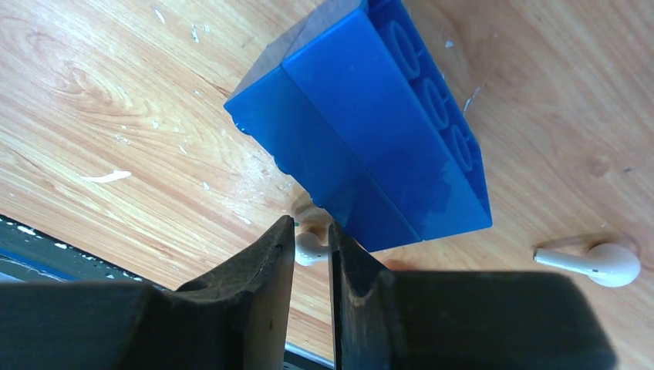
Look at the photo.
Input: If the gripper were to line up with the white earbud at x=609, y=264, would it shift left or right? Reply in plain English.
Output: Right, that's it.
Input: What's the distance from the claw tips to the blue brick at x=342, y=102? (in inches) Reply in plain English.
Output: About 3.5 in.
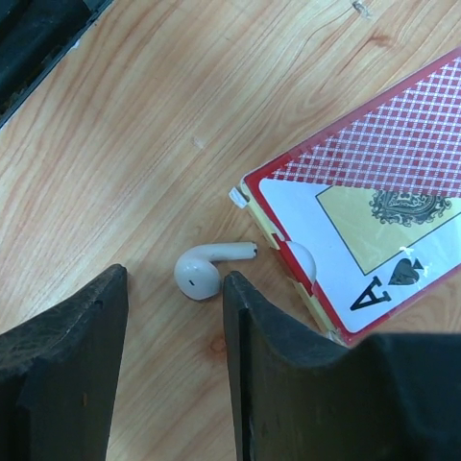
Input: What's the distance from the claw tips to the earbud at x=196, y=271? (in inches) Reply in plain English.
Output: About 0.3 in.
